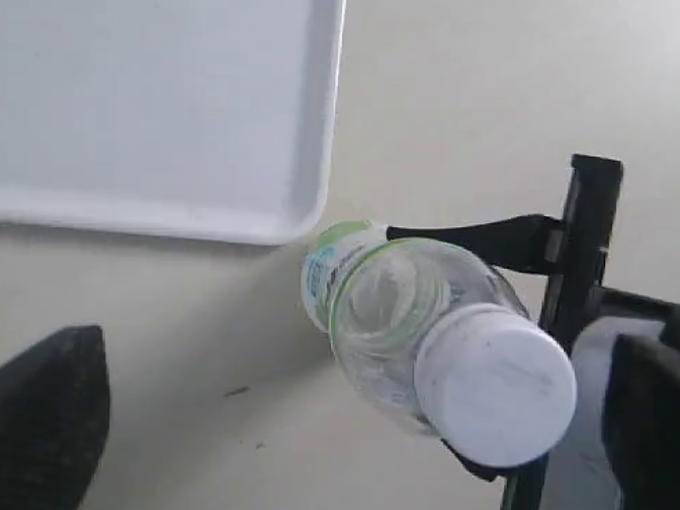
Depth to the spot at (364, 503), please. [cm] 41.2 centimeters
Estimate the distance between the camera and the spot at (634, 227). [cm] 45.7 centimeters
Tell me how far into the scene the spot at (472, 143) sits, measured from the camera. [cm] 43.2 centimeters
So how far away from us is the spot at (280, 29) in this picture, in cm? 40.3 centimeters
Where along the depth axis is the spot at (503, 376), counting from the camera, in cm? 17.5 centimeters
